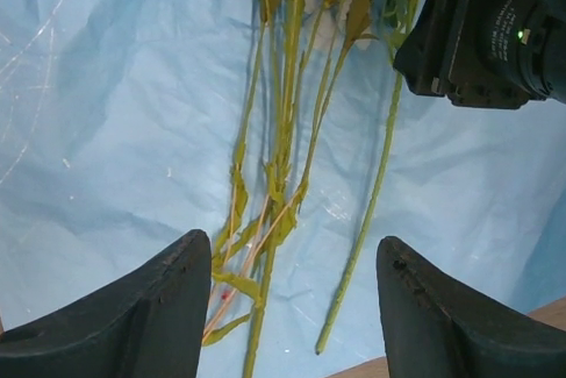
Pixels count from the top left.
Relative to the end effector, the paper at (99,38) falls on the left.
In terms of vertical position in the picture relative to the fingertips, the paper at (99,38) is further up.
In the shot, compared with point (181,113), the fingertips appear lower.
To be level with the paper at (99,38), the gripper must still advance 19 cm.
